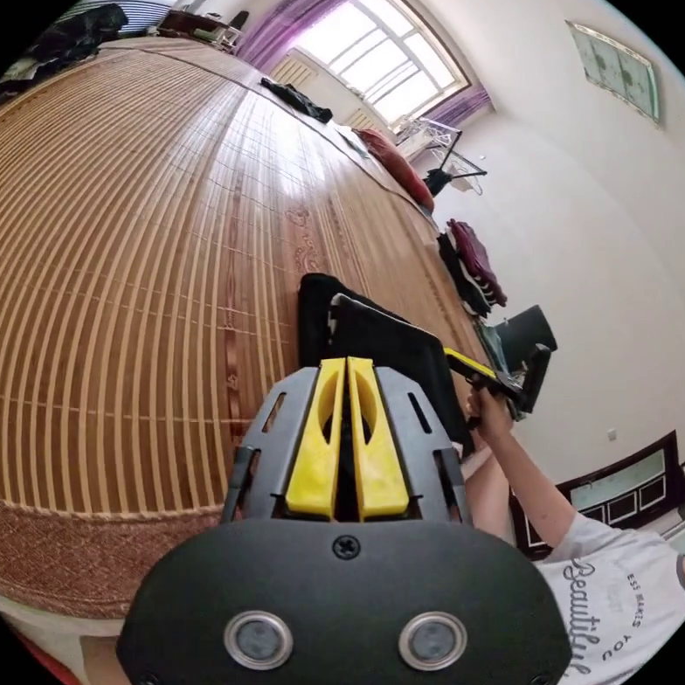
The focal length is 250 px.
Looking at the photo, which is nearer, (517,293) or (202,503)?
(202,503)

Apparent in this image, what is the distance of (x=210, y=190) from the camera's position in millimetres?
328

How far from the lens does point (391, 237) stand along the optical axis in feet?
2.961

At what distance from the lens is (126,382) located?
15.8 cm

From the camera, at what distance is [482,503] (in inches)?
25.02

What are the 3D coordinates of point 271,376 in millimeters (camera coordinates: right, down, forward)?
(-82, 38, 275)

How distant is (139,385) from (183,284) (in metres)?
0.123

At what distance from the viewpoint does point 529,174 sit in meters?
2.914

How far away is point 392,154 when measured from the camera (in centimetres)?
164.6

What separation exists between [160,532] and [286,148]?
0.896 metres

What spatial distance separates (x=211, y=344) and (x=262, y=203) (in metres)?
0.319

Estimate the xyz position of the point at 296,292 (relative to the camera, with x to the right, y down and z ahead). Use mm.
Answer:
(-70, -78, 372)

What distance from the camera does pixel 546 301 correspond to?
285.3 cm

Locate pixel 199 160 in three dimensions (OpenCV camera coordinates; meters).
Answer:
(-0.258, -0.336, 0.338)

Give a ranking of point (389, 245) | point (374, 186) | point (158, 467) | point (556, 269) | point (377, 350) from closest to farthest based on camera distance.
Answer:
point (158, 467) → point (377, 350) → point (389, 245) → point (374, 186) → point (556, 269)

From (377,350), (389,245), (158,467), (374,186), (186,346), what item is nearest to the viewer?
(158,467)

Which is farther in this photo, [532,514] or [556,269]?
[556,269]

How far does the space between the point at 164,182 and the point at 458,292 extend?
4.287ft

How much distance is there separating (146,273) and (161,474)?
7.83 inches

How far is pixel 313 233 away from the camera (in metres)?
0.488

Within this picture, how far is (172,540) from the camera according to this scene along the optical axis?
0.123 m

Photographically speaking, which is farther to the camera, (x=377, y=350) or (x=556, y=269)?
(x=556, y=269)

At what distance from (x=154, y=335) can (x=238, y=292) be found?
121 millimetres
